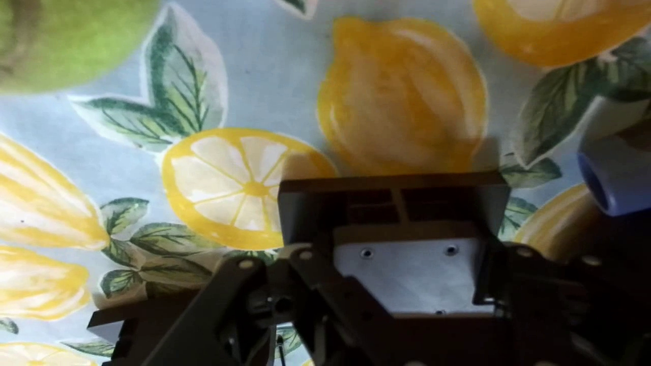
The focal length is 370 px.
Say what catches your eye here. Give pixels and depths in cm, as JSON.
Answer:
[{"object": "pale plate", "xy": [412, 272], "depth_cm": 14.7}]

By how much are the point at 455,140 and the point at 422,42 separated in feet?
0.154

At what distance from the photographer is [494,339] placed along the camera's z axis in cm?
8.7

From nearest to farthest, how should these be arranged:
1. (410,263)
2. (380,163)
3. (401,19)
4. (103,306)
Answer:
1. (401,19)
2. (410,263)
3. (380,163)
4. (103,306)

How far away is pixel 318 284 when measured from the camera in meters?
0.104

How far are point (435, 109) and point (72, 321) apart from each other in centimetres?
25.4

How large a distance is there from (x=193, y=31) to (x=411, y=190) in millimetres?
104

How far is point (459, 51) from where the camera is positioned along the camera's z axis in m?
0.133

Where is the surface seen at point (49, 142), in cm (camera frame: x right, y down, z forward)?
(-11.2, -1.8, 14.9)

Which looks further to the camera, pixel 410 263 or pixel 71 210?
pixel 71 210

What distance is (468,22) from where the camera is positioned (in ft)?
0.414

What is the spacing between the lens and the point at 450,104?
14.7cm

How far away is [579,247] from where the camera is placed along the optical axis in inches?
7.78

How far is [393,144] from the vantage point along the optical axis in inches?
6.26

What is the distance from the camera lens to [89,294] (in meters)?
0.220

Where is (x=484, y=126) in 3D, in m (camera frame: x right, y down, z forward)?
(0.065, -0.025, 0.155)

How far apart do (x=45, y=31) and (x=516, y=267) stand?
0.549 ft

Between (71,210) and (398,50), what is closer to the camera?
(398,50)
